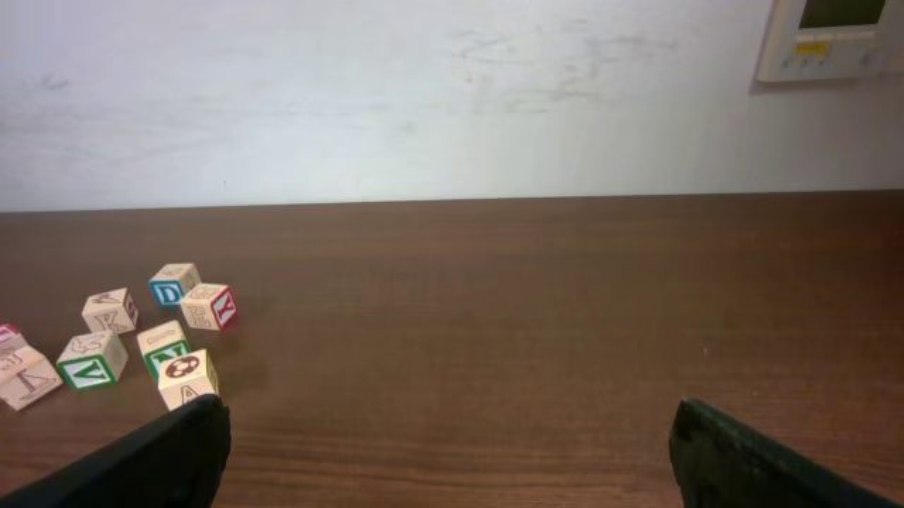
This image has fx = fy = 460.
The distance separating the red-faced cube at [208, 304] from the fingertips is 358 millimetres.
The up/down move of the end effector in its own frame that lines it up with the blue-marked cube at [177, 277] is 128 millimetres down.
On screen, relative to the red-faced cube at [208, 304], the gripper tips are lower.
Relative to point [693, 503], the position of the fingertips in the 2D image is higher.
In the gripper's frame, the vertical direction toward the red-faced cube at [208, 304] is down.
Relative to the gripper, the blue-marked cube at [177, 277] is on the left.
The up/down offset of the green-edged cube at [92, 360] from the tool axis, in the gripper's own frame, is 143 millimetres down.
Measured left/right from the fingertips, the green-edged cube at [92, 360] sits 266 millimetres left.
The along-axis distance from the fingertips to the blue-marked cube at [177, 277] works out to 306 millimetres.
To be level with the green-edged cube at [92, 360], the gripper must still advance 200 millimetres.
